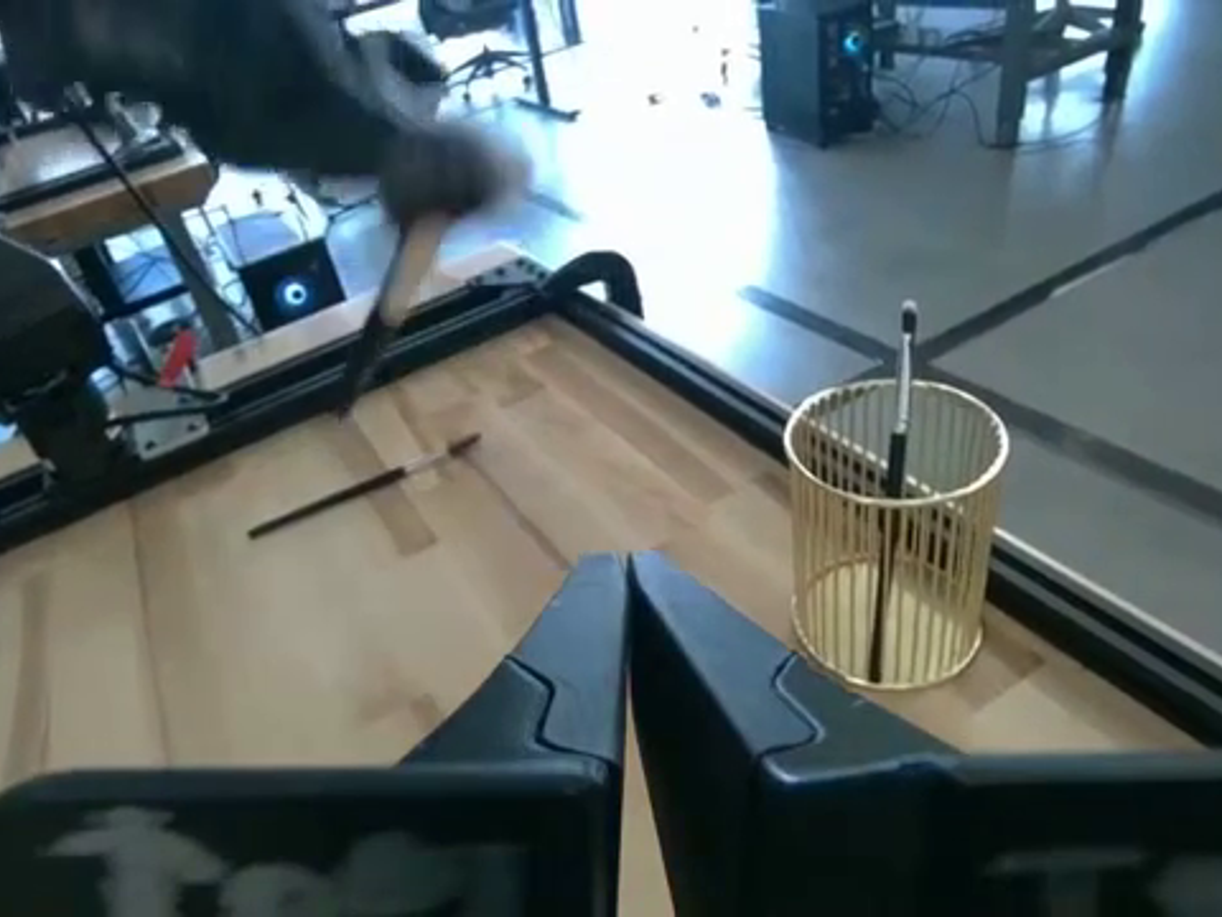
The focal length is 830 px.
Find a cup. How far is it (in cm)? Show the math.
Position in the image: (899, 538)
Endpoints: (793, 533), (994, 533)
Size in pixels = 994 - 793 = 201 px
Physical size ≈ 7.3 cm
Depth = focal length × physical size / size in pixels = 830 × 7.3 / 201 = 30.1 cm
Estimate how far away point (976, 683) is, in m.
0.34
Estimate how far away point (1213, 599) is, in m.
1.32
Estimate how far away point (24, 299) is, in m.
0.50
